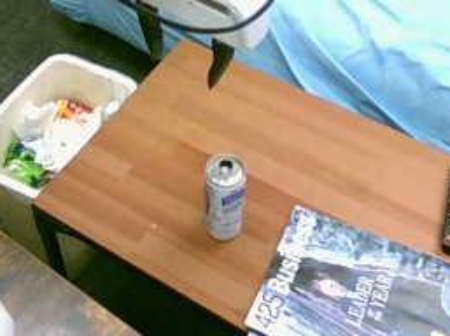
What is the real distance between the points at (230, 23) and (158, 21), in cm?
13.1
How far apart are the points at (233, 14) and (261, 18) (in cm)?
3.0
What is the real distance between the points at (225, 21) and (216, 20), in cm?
1.2
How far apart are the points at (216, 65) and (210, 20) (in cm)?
7.4
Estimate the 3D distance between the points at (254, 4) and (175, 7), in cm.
10.6
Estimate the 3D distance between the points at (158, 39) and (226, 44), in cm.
11.6
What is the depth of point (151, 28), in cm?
84.2
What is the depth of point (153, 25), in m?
0.835
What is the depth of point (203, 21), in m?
0.756
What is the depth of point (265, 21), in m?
0.731
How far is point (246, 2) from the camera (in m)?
0.693
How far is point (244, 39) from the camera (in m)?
0.729
